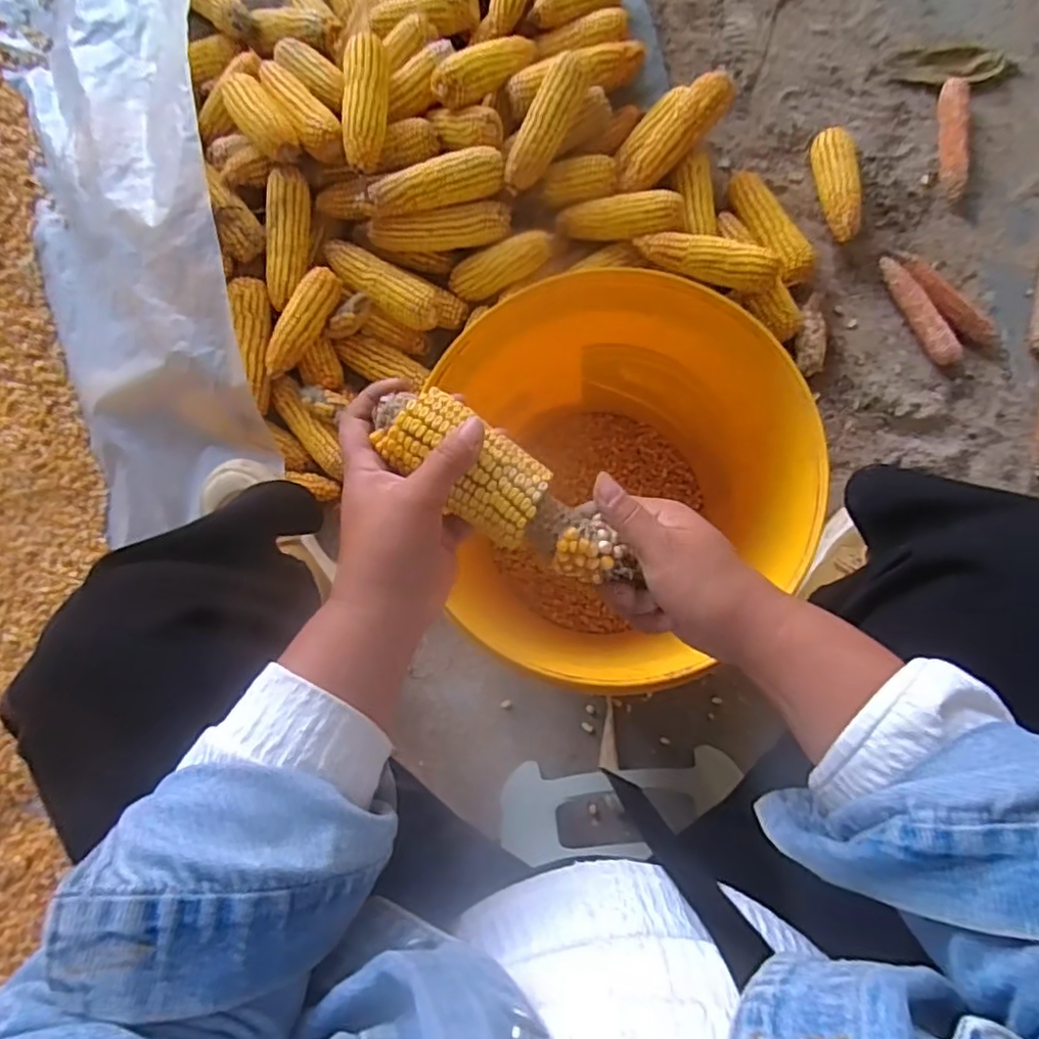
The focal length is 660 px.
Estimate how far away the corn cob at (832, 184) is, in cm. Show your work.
Opposite edges: (827, 128), (851, 240)
Real span ≈ 14.3 cm
Span in pixels = √((851 − 827)² + (240 − 128)²) = 115 px
Depth = focal length × real span ÷ span in pixels = 660 × 14.3 ÷ 115 = 82.1 cm
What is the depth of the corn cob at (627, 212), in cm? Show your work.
Opposite edges: (555, 225), (683, 210)
Real span ≈ 15.3 cm
Span in pixels = √((683 − 555)² + (225 − 210)²) = 129 px
Depth = focal length × real span ÷ span in pixels = 660 × 15.3 ÷ 129 = 78.3 cm
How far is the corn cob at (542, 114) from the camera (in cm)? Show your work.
Opposite edges: (578, 58), (514, 193)
Real span ≈ 17.3 cm
Span in pixels = √((578 − 514)² + (193 − 58)²) = 149 px
Depth = focal length × real span ÷ span in pixels = 660 × 17.3 ÷ 149 = 76.6 cm
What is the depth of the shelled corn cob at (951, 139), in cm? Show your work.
Opposite edges: (953, 77), (952, 203)
Real span ≈ 15.6 cm
Span in pixels = √((953 − 952)² + (203 − 77)²) = 126 px
Depth = focal length × real span ÷ span in pixels = 660 × 15.6 ÷ 126 = 81.7 cm
